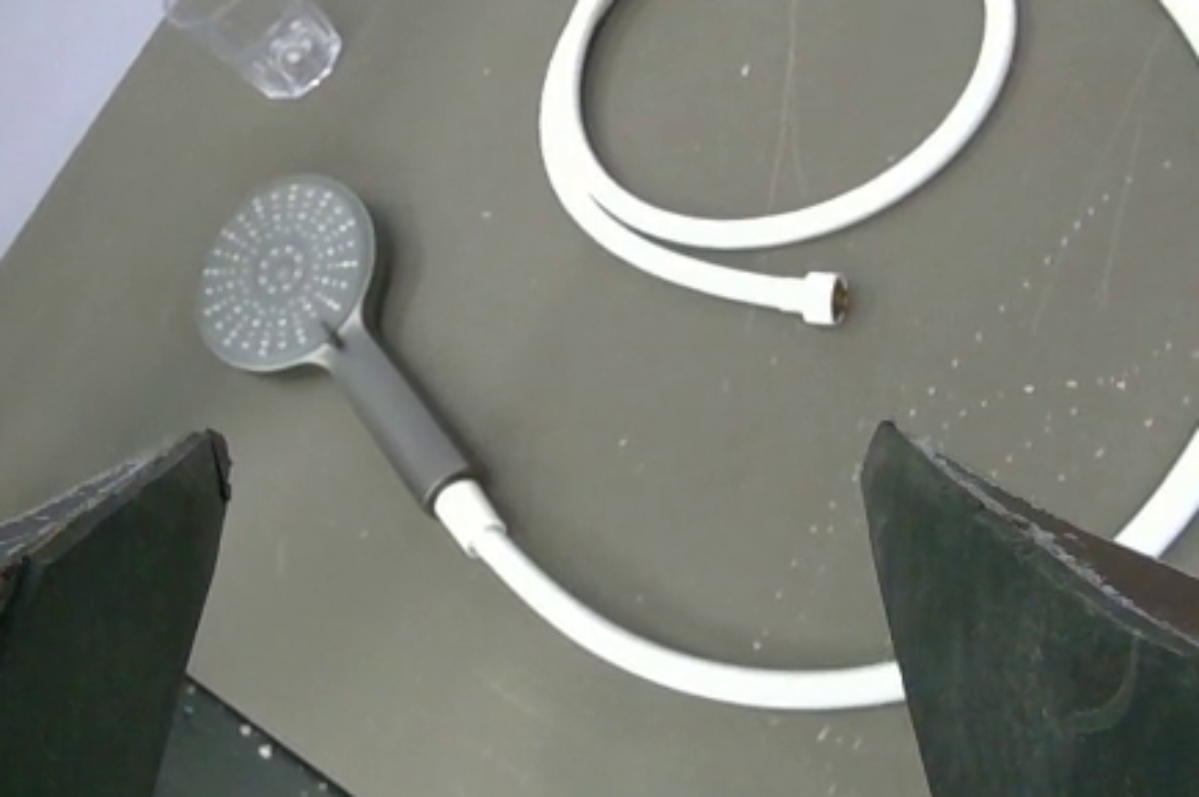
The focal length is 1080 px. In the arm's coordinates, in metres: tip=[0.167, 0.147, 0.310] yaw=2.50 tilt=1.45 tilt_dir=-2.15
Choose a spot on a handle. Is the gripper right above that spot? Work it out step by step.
Handle: at (402, 424)
Going straight down, the gripper lands at: (912, 777)
Offset right in the picture ≈ -0.219 m
Offset up in the picture ≈ 0.176 m
Picture right, in the arm's axes = (cos(yaw), sin(yaw)) = (cos(2.50), sin(2.50)) = (-0.801, 0.598)
Picture up, in the arm's axes = (-sin(yaw), cos(yaw)) = (-0.598, -0.801)
Move = offset right * picture right + offset up * picture up = -0.219 * (-0.801, 0.598) + 0.176 * (-0.598, -0.801) = (0.070, -0.272) m
Goal = tip + move = (0.167, 0.147) + (0.070, -0.272) = (0.237, -0.125) m
Length of the move = sqrt(0.070^2 + (-0.272)^2) = 0.281 m
Lined up (within 0.02 m)? 0.281 >= 0.02, so no
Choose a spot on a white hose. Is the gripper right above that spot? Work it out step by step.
White hose: at (631, 229)
Going straight down, the gripper lands at: (912, 777)
Offset right in the picture ≈ -0.094 m
Offset up in the picture ≈ 0.259 m
Picture right, in the arm's axes = (cos(yaw), sin(yaw)) = (cos(2.50), sin(2.50)) = (-0.801, 0.598)
Picture up, in the arm's axes = (-sin(yaw), cos(yaw)) = (-0.598, -0.801)
Move = offset right * picture right + offset up * picture up = -0.094 * (-0.801, 0.598) + 0.259 * (-0.598, -0.801) = (-0.080, -0.264) m
Goal = tip + move = (0.167, 0.147) + (-0.080, -0.264) = (0.087, -0.117) m
Length of the move = sqrt((-0.080)^2 + (-0.264)^2) = 0.276 m
Lined up (within 0.02 m)? 0.276 >= 0.02, so no
